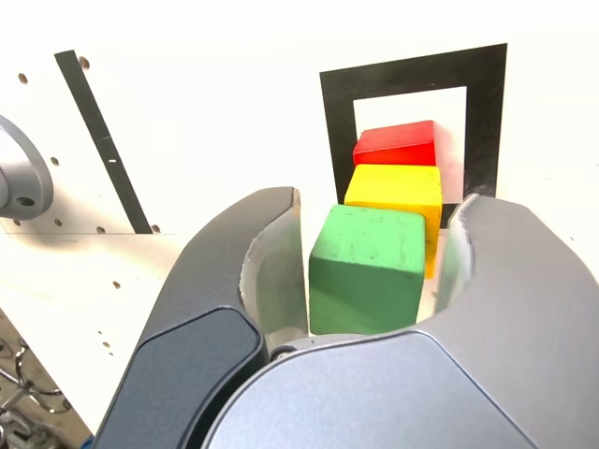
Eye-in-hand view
the green cube at (x=364, y=267) depth estimate ... 0.12m
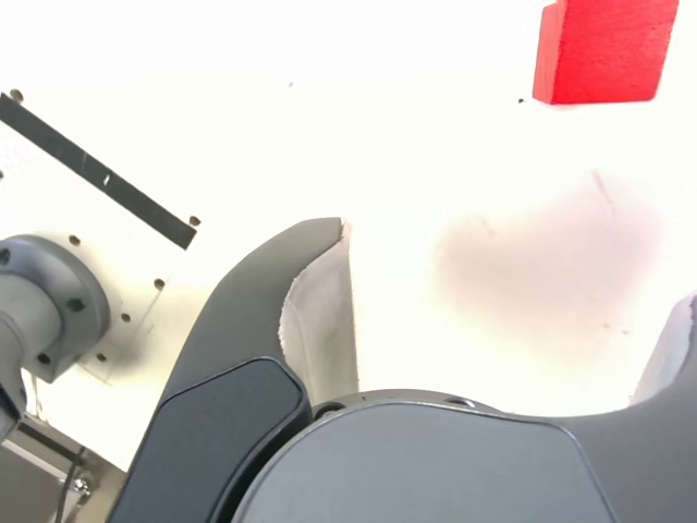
the thin black bar at (x=99, y=173) depth estimate ... 0.29m
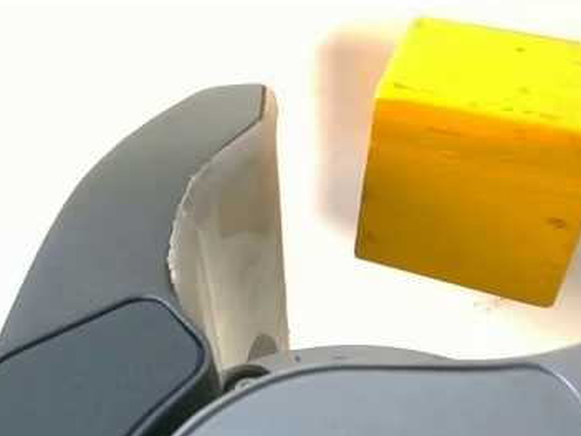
the spot at (x=95, y=155) depth estimate ... 0.21m
